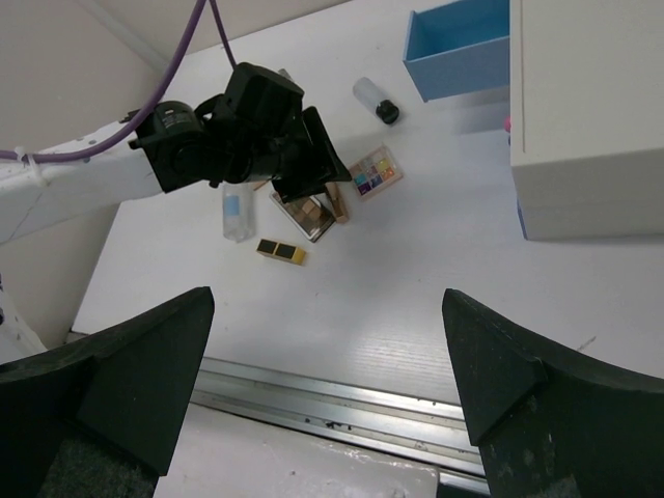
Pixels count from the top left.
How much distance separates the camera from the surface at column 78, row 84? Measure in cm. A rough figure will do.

~88 centimetres

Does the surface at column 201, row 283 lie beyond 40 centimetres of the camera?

yep

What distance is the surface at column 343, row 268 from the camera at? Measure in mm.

~564 millimetres

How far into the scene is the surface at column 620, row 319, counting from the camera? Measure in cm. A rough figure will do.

~40 centimetres

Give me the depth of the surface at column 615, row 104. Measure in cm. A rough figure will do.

~32 centimetres

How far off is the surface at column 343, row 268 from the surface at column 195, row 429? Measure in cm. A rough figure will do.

~31 centimetres

